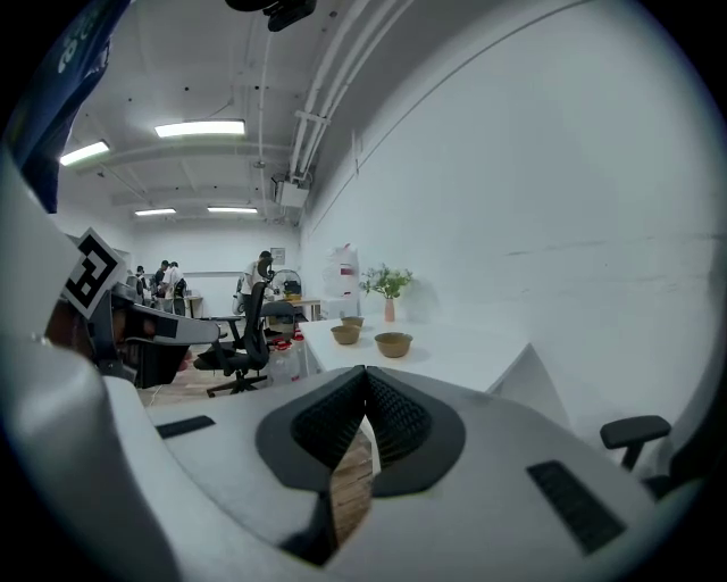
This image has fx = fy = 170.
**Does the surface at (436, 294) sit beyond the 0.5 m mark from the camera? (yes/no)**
yes

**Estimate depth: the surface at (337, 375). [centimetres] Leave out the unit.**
9

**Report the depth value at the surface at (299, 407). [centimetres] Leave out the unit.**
6

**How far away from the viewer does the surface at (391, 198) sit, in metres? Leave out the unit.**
1.13

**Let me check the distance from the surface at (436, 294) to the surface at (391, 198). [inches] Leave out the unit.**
30

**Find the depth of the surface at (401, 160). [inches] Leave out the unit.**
39

